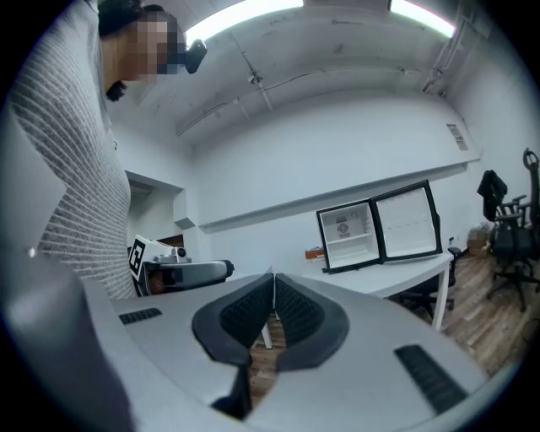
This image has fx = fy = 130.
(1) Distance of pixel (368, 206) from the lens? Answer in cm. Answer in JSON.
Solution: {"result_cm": 81}
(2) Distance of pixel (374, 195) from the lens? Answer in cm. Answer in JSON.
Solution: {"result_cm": 139}
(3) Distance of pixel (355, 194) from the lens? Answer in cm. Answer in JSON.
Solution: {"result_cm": 146}
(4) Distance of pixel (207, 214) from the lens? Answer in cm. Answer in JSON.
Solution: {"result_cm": 194}
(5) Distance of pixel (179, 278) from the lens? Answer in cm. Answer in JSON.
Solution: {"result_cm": 13}
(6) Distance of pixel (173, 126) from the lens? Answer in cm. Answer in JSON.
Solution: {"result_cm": 181}
